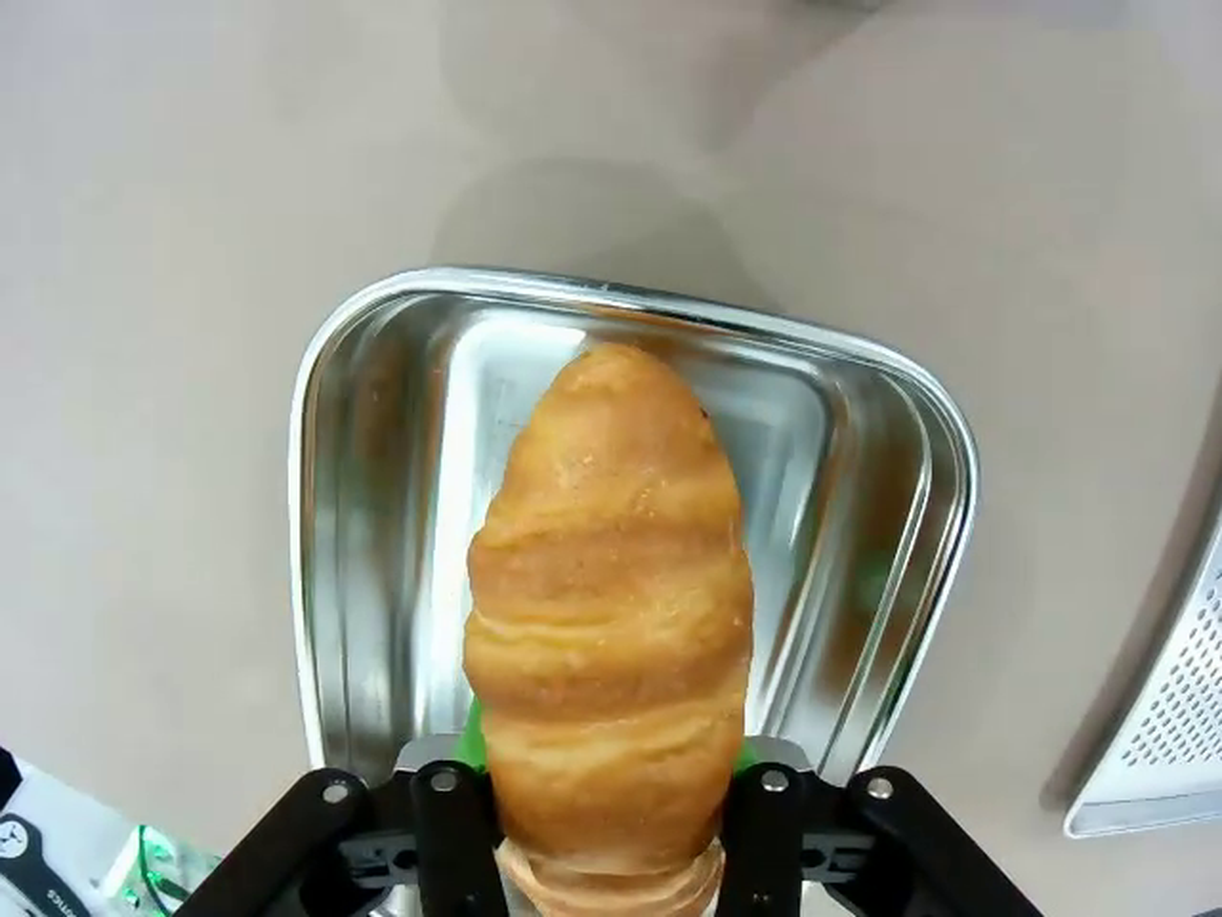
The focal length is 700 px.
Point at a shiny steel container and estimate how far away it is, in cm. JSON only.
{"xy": [426, 371], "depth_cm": 15.8}
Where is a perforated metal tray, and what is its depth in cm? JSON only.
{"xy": [1156, 778], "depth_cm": 20.7}
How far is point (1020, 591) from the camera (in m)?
0.183
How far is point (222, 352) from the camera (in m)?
0.173
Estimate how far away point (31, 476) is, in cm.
19.5
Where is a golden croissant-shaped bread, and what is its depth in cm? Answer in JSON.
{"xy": [608, 625], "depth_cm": 9.5}
